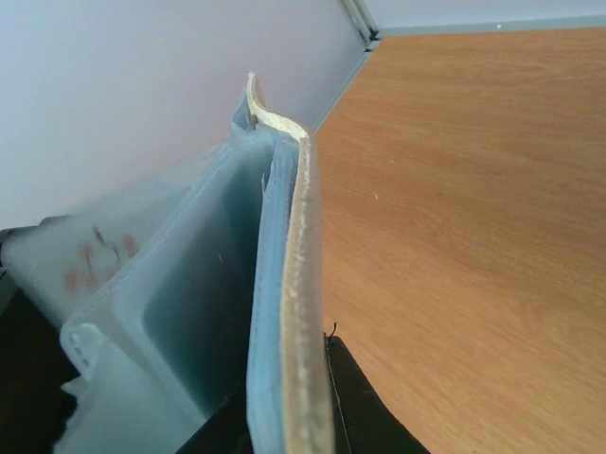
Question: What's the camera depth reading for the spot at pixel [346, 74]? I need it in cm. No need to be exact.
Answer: 77 centimetres

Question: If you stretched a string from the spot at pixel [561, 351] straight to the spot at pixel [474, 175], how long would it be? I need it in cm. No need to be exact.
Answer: 22 centimetres

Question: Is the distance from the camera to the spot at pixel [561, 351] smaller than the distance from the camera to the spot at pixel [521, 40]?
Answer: yes

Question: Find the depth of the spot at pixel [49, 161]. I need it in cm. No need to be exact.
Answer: 51 centimetres

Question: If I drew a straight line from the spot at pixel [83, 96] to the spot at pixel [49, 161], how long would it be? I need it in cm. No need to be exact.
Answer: 10 centimetres

